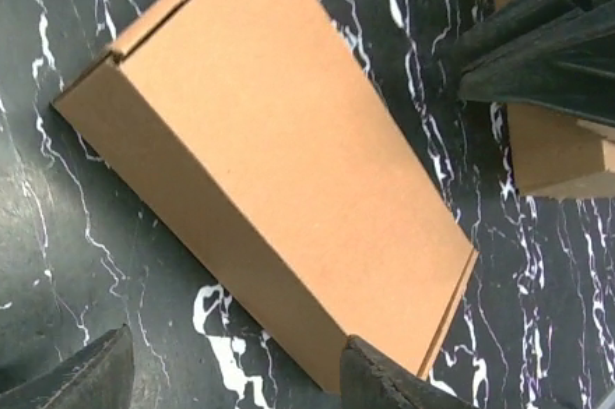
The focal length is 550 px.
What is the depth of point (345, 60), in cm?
21.7
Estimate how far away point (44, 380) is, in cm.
10.6
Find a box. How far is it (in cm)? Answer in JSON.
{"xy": [236, 112], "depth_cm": 18.1}
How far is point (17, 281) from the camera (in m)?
0.185
